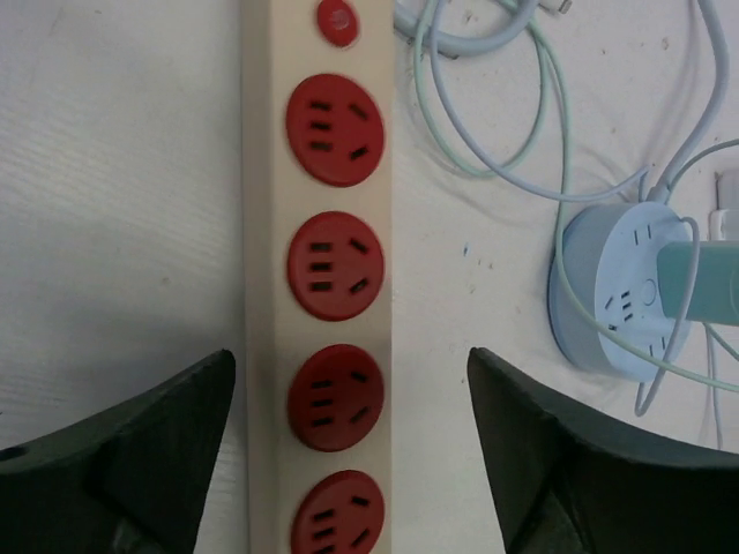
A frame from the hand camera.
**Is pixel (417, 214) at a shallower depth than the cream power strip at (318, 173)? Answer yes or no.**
no

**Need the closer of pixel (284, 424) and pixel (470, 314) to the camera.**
pixel (284, 424)

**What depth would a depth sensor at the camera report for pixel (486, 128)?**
8.6 in

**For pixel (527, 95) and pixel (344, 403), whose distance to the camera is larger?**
pixel (527, 95)

